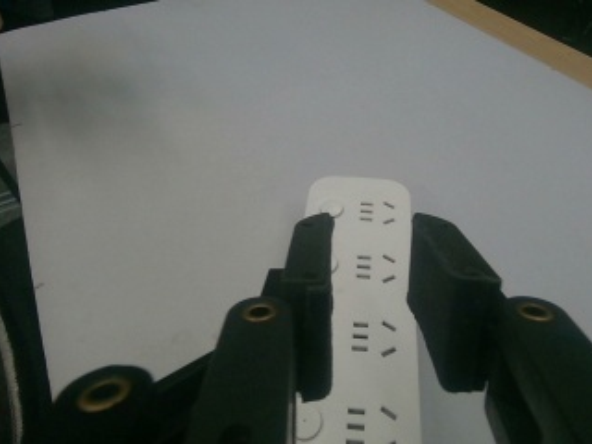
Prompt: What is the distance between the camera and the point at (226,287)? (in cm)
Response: 25.9 cm.

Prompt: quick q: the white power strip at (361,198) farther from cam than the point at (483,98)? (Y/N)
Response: N.

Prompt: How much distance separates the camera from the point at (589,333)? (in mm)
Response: 224 mm.

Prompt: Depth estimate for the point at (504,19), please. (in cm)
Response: 50.2 cm.

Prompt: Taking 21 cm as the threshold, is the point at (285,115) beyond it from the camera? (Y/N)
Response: Y.

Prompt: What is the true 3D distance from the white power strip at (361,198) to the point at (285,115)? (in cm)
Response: 15.4 cm.

